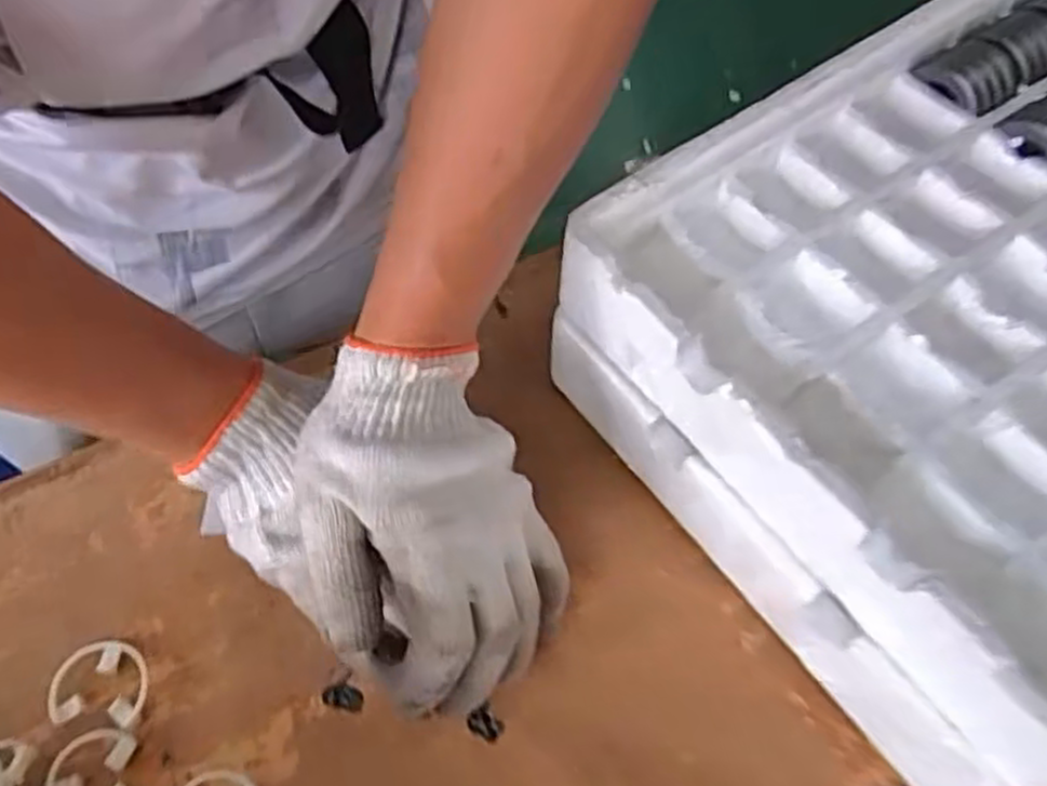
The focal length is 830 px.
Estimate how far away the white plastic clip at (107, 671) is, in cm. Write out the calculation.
Edges: (49, 685), (149, 685)
True span ≈ 4.8 cm
Span in the image = 149 - 49 = 100 px
Distance from the camera = focal length * true span / span in the image = 830 * 4.8 / 100 = 39.8 cm
